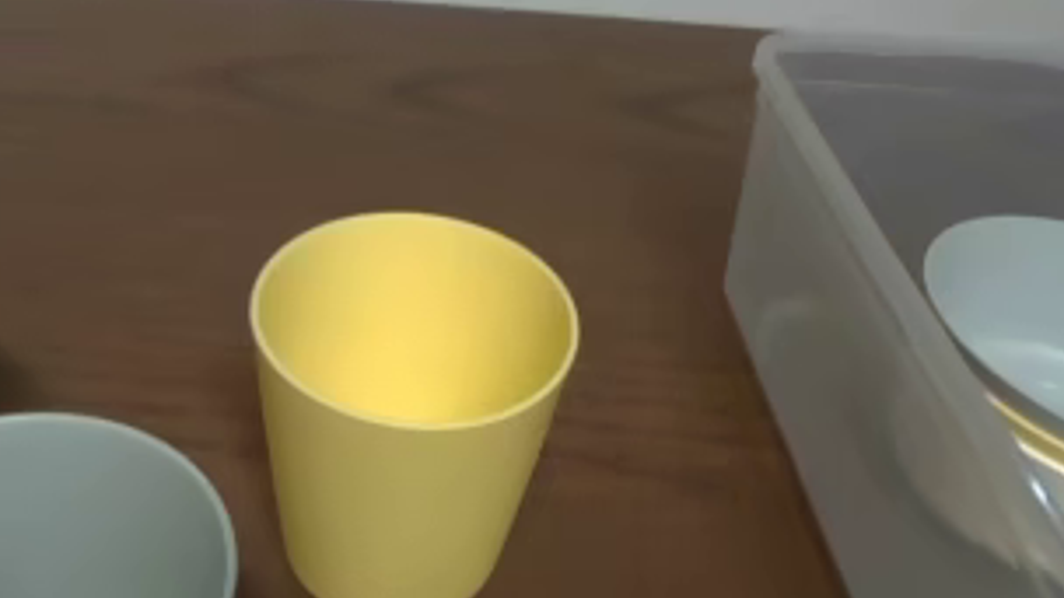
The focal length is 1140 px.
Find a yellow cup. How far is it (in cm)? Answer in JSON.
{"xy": [414, 319], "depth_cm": 30.2}
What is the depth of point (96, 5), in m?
0.558
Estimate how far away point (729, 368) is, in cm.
39.5
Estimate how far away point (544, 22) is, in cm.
60.9
